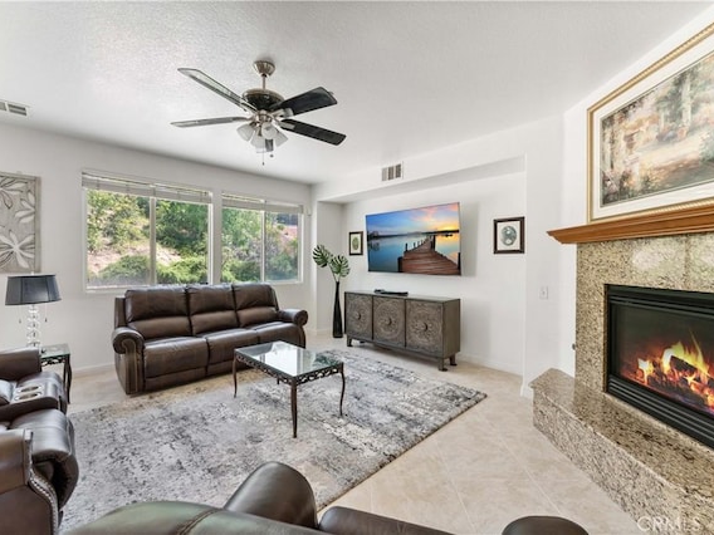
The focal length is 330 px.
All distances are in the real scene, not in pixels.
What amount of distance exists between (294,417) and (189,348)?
1.66 metres

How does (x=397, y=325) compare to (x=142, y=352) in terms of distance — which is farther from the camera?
(x=397, y=325)

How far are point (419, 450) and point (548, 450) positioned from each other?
2.92 ft

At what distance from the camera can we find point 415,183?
178 inches

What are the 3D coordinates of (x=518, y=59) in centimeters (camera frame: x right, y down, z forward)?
(108, -138, 220)

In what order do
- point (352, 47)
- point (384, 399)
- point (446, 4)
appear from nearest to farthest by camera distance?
1. point (446, 4)
2. point (352, 47)
3. point (384, 399)

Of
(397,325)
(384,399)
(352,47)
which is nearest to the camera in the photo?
(352,47)

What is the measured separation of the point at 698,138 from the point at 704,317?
38.4 inches

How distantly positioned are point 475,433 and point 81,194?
4773 millimetres

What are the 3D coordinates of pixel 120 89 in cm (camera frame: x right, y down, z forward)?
(-187, -141, 261)

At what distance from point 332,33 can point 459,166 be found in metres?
2.26

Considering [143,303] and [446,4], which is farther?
[143,303]

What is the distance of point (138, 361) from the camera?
3169 mm

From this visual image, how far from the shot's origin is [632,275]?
7.15ft

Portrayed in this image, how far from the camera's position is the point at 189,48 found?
211cm

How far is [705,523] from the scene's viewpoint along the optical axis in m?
1.39

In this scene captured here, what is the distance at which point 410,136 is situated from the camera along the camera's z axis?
358 centimetres

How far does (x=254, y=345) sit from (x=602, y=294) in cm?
319

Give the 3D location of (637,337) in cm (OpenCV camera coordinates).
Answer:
(190, 47, 222)

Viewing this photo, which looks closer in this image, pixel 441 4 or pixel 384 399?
pixel 441 4

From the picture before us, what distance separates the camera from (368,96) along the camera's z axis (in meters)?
2.71

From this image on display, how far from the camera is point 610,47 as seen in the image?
6.81 feet

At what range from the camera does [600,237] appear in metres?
2.36
